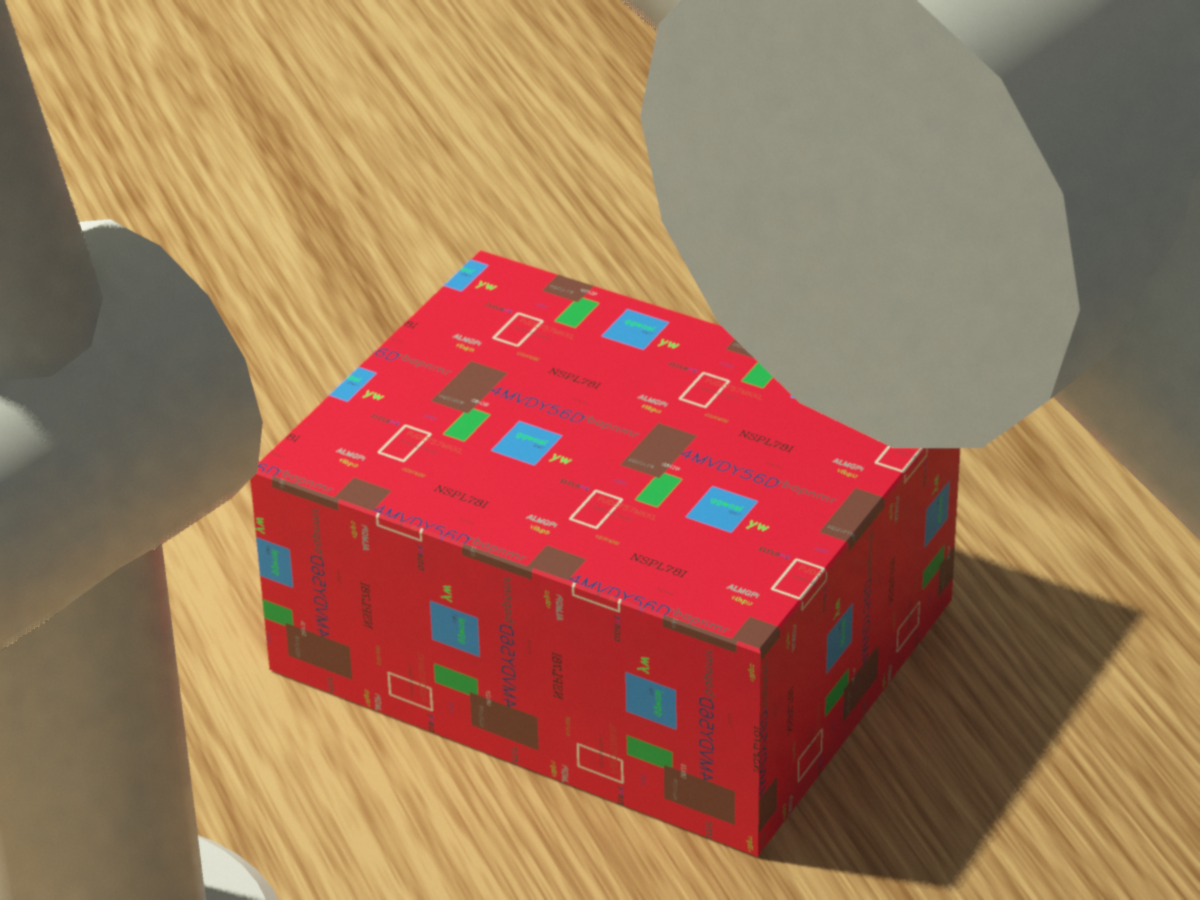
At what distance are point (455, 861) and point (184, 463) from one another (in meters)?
0.217

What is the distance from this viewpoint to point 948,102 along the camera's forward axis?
0.439 meters

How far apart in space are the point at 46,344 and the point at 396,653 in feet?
0.828

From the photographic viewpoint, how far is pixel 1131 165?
17.43 inches

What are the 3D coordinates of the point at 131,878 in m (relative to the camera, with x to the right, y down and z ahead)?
(-0.112, 0.102, 0.831)

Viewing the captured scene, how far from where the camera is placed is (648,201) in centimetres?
120.3

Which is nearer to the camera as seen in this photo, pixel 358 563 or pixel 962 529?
pixel 358 563

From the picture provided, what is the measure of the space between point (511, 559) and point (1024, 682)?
0.545ft

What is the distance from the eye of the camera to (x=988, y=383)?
1.505 feet

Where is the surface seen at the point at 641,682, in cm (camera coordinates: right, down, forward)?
(1.1, 6.2, 93.1)

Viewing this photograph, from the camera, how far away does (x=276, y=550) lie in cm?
97.9

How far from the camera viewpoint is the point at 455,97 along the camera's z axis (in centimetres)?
125.9

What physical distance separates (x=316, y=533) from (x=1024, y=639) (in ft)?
0.694

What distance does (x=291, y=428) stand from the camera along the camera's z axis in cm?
110.4

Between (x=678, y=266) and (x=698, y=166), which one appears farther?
(x=678, y=266)

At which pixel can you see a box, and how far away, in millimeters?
(601, 550), 935 millimeters

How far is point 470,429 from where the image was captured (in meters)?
0.978

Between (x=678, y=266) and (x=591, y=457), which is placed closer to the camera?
(x=591, y=457)
